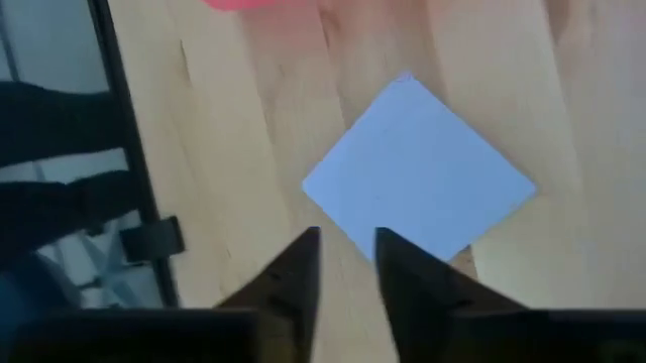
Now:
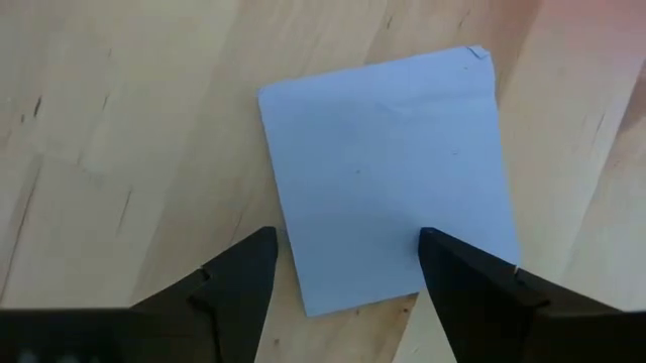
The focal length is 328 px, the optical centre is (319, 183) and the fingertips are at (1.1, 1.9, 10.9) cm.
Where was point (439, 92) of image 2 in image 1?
[397, 116]
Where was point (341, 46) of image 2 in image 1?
[328, 127]
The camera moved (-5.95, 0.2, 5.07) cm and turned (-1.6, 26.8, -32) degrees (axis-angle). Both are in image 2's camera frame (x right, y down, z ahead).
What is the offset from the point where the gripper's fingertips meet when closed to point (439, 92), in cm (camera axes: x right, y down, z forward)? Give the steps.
Match in image 1: (397, 116)
Lens distortion: small
With the camera's turn undone = (397, 116) rotated by (1.6, -26.8, 32) degrees = (275, 117)
Disparity in x = 275 - 439 = -164 px
Pixels from centre = 275 - 319 = -44 px
Depth = (focal length * move right - pixels from centre * move ahead) / disparity = (328 * (-5.95) - (-44) * 5.07) / (-164) = (-1951.6 - (-223.08)) / (-164) = -1728.52 / (-164) = 10.5 cm
Right of the camera = (x - centre x) * depth / focal length = (439 - 319) * 10.5 / 328 = 3.8 cm
Down from the camera = (y - centre y) * depth / focal length = (92 - 183) * 10.5 / 328 = -2.9 cm
Offset = (right, down, depth) - fingertips = (3.8, -2.9, 10.5) - (1.1, 1.9, 10.9) = (2.7, -4.8, -0.4) cm
Would the fingertips close on that exact spot? no
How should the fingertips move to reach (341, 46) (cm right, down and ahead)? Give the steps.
Match in image 1: (328, 127)
Lens distortion: small
With the camera's turn undone = (328, 127) rotated by (1.6, -26.8, 32) degrees = (208, 83)
Disparity in x = 208 - 341 = -133 px
Pixels from centre = 208 - 319 = -111 px
Depth = (focal length * move right - pixels from centre * move ahead) / disparity = (328 * (-5.95) - (-111) * 5.07) / (-133) = (-1951.6 - (-562.77)) / (-133) = -1388.83 / (-133) = 10.4 cm
Right of the camera = (x - centre x) * depth / focal length = (341 - 319) * 10.4 / 328 = 0.7 cm
Down from the camera = (y - centre y) * depth / focal length = (46 - 183) * 10.4 / 328 = -4.3 cm
Offset = (right, down, depth) - fingertips = (0.7, -4.3, 10.4) - (1.1, 1.9, 10.9) = (-0.4, -6.2, -0.5) cm
Would the fingertips close on that exact spot? no
